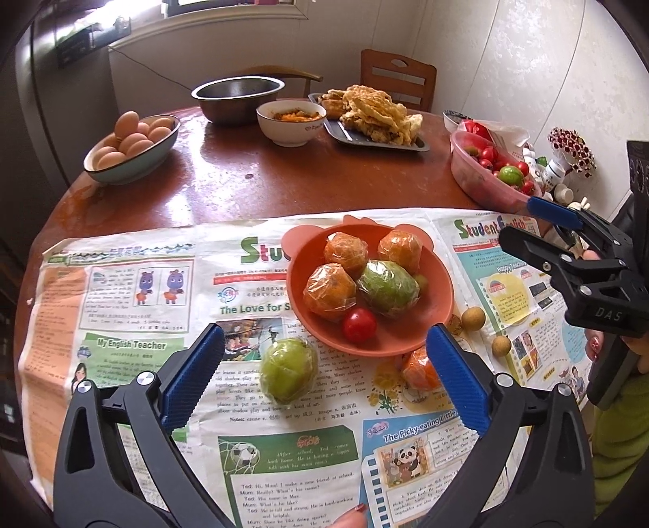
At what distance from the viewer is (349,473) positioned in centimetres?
13.8

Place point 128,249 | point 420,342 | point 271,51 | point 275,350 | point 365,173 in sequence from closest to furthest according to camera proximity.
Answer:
point 275,350, point 420,342, point 128,249, point 365,173, point 271,51

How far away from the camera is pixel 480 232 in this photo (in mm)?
316

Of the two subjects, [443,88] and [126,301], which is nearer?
[126,301]

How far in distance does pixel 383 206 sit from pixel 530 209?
191 mm

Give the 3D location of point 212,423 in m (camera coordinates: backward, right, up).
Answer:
(-0.147, -0.085, -0.124)

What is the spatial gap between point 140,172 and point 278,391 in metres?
0.356

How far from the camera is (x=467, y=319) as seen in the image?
21.5cm

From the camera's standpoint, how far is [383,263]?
21.1cm

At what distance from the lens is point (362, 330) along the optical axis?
0.620 feet

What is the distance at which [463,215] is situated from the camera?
12.76 inches

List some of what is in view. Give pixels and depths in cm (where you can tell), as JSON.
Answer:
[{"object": "white bowl", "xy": [292, 122], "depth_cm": 32.2}, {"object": "steel bowl", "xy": [237, 98], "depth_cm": 34.2}, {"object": "orange plate", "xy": [427, 322]}, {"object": "red tomato", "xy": [359, 325], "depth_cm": 18.9}, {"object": "round brown table", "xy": [243, 179], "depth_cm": 31.9}, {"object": "wrapped green fruit", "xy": [387, 288], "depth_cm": 19.7}]

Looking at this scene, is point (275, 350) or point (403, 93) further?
point (403, 93)

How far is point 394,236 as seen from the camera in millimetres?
232

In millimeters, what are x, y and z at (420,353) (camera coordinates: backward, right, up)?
(-173, 75, -72)

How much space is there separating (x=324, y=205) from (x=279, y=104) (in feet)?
0.790

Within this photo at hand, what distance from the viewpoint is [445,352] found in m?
0.092

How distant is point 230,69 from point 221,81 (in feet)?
2.116
